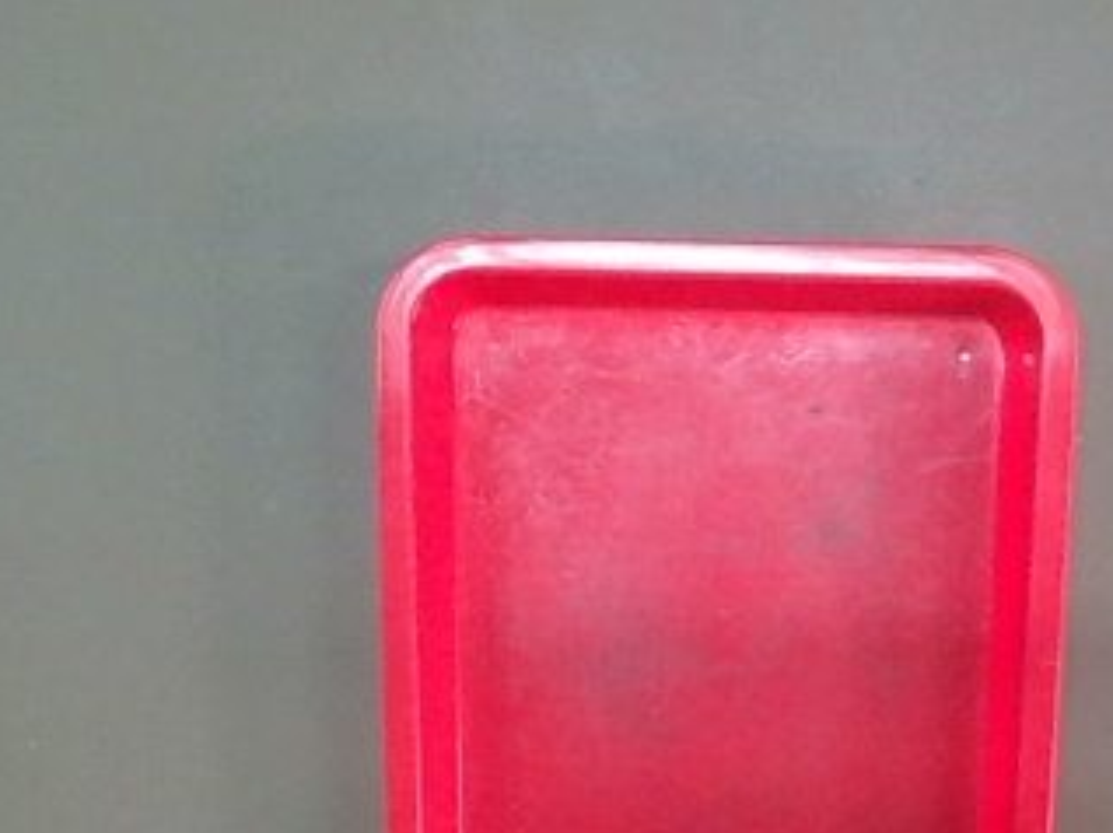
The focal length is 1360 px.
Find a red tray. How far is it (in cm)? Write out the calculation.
Pixel: (726, 505)
Edge pixels: (386, 651), (1058, 665)
Size in the image = √((1058 − 386)² + (665 − 651)²) = 672 px
Actual size ≈ 26.3 cm
Distance = focal length × actual size ÷ size in the image = 1360 × 26.3 ÷ 672 = 53.2 cm
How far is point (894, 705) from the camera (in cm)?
55.8
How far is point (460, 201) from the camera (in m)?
0.530
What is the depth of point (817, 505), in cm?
54.6
